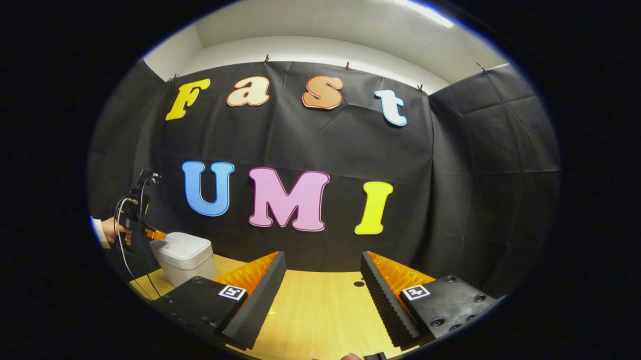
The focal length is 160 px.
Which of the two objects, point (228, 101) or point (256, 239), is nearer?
point (228, 101)

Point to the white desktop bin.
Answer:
(183,260)

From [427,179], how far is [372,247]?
589mm

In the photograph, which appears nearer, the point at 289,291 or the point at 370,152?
the point at 289,291

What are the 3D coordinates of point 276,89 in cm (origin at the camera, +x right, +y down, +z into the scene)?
(-25.7, -60.6, 73.7)

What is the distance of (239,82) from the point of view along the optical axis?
0.635m

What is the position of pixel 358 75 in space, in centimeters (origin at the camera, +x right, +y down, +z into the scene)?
(23.8, -80.0, 79.4)

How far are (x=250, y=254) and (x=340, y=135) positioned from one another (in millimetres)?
909

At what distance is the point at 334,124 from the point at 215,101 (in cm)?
68.4

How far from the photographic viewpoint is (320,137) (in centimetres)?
78.3

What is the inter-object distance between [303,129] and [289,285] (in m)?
0.882

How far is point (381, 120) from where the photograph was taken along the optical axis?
0.803m

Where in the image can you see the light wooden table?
[320, 310]

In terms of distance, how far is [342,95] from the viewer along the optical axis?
0.790 m

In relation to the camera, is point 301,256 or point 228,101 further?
point 301,256

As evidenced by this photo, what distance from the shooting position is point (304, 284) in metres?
0.636

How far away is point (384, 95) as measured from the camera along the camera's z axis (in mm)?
815

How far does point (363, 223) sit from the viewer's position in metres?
0.824

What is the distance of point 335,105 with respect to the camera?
78.9 cm
